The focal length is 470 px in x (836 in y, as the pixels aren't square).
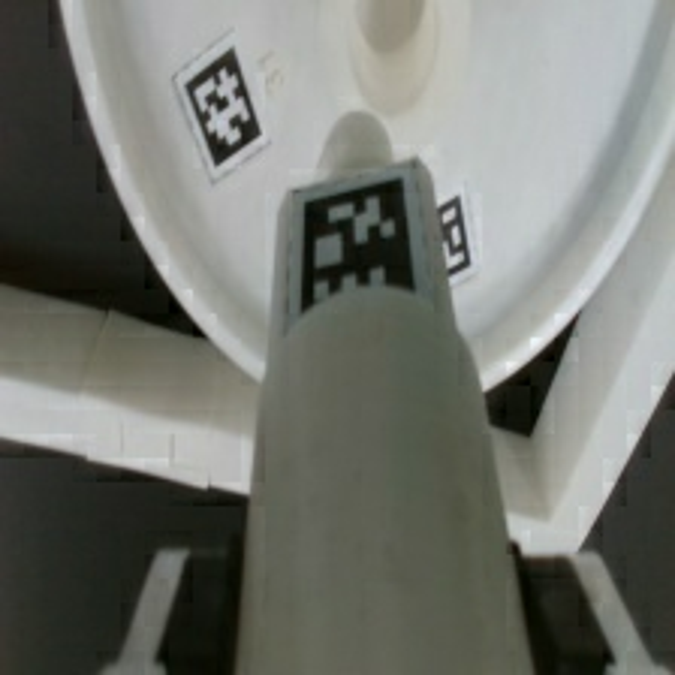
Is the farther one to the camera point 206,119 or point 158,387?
point 158,387

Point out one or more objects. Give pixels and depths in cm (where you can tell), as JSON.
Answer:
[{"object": "leg", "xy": [363, 393]}, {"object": "disc", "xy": [287, 122], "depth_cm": 16.8}]

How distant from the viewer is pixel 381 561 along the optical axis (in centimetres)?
6.4

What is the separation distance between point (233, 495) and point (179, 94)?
0.13 metres

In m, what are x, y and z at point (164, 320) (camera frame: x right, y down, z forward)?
(-0.077, -0.003, 0.207)

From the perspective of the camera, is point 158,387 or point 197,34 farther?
point 158,387

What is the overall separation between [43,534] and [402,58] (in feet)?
0.79

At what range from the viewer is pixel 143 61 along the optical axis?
159mm

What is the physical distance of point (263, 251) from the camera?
0.19 metres

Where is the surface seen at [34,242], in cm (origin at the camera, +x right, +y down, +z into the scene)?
(-12.4, -2.0, 19.3)

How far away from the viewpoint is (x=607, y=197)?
17.6cm

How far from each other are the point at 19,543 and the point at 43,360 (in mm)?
116

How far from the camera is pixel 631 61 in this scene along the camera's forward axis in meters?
0.16

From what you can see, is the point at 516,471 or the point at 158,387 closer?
the point at 158,387

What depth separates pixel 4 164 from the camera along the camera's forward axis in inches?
7.09

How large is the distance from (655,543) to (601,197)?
0.15 m

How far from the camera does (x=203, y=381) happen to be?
0.654 feet

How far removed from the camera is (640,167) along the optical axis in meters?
0.17
